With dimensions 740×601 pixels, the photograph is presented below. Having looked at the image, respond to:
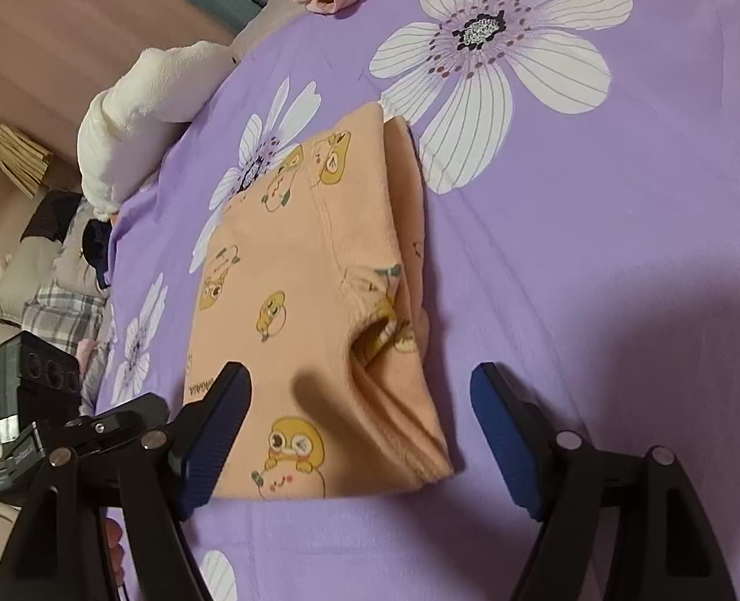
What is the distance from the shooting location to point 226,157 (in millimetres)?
458

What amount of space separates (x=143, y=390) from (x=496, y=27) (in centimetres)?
51.5

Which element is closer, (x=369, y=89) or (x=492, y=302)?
(x=492, y=302)

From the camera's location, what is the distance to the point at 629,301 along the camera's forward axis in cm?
9.1

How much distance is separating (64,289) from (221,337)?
1.153 m

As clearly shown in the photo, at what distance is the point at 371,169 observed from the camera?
150mm

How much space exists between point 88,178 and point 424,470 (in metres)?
0.772

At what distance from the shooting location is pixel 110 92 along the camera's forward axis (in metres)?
0.432

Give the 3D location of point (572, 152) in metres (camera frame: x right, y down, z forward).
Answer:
(0.085, -0.060, 0.121)

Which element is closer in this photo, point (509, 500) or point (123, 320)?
point (509, 500)

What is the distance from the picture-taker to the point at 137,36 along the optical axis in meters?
0.838

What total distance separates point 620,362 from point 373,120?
6.14 inches

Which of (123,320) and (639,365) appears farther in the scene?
(123,320)

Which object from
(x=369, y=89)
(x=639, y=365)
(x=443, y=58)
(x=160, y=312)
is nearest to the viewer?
(x=639, y=365)

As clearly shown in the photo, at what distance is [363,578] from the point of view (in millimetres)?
111

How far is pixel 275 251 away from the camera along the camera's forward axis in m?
0.192

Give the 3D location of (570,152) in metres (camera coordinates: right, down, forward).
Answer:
(0.084, -0.060, 0.122)

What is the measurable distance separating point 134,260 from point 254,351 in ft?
1.982

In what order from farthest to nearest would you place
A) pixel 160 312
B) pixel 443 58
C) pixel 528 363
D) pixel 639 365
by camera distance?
pixel 160 312
pixel 443 58
pixel 528 363
pixel 639 365

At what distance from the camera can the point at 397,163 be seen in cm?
17.2

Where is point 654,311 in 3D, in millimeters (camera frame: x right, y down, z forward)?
(87, 5, 84)

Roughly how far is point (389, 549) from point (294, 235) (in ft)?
0.513

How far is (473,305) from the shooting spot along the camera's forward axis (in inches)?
5.17
